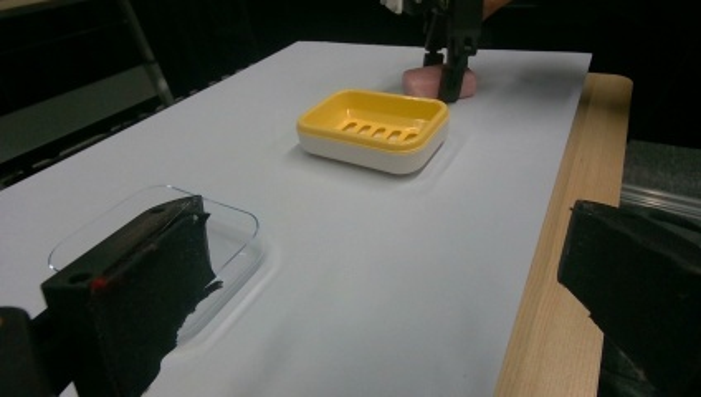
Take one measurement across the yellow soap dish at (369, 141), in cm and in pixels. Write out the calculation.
Real size ≈ 13.8 cm
Edge pixels: (298, 120), (444, 140)
Apparent size = √((444 − 298)² + (140 − 120)²) = 147 px
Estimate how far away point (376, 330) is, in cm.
20.4
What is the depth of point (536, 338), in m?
0.19
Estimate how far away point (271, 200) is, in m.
0.31
